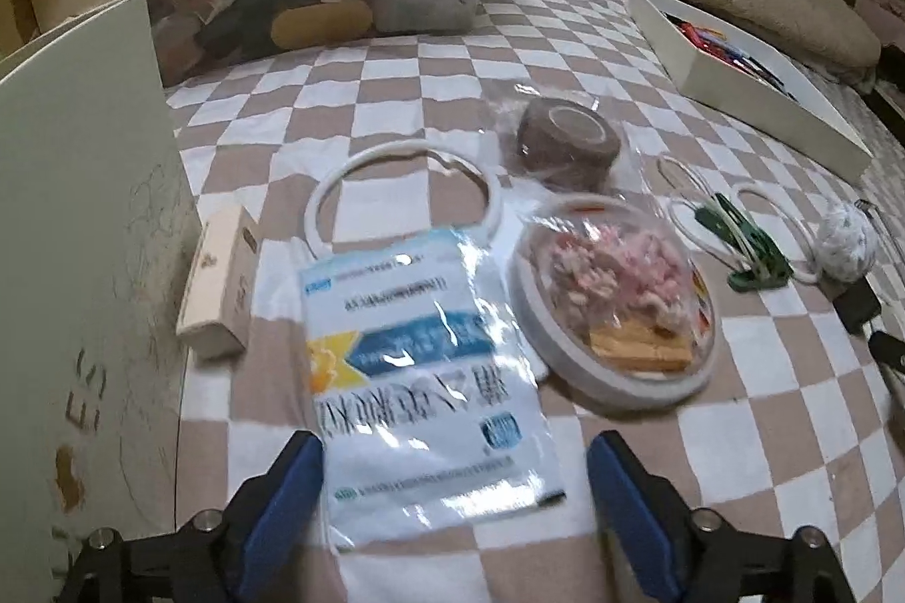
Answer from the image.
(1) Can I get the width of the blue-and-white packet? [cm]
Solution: 6.6
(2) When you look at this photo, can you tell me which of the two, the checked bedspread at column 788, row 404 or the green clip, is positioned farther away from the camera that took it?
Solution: green clip
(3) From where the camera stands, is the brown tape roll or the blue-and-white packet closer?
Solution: blue-and-white packet
